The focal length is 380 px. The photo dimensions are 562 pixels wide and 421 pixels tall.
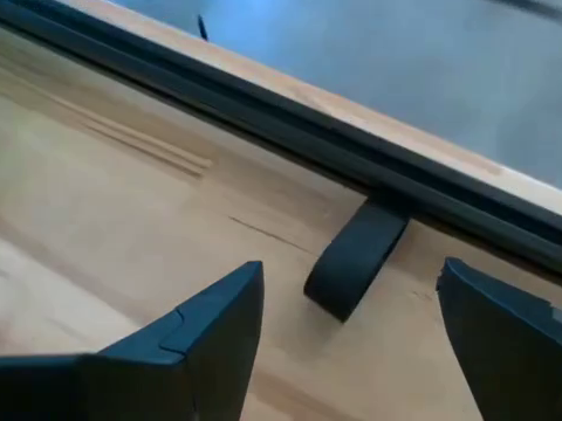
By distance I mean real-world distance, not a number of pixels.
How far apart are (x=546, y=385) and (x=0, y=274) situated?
0.21m

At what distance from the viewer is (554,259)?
0.457ft

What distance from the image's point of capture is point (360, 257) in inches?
5.63

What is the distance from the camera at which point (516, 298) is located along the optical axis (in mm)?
74

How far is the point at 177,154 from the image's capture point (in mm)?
193

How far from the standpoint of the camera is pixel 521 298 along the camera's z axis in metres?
0.07

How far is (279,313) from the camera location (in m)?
0.16

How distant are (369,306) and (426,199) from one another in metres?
0.05

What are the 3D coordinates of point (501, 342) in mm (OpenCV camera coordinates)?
(43, 26, 70)

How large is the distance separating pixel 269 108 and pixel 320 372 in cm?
11.6

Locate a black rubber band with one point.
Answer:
(356, 257)

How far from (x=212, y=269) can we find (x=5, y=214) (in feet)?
0.34

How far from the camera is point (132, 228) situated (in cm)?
18.1

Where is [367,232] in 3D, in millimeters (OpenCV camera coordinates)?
(35, 9, 150)

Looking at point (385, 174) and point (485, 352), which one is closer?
point (485, 352)

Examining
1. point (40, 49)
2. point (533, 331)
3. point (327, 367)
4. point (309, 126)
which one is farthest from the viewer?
point (40, 49)

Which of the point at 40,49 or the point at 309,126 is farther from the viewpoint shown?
the point at 40,49

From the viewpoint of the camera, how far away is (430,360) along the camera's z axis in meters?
0.14
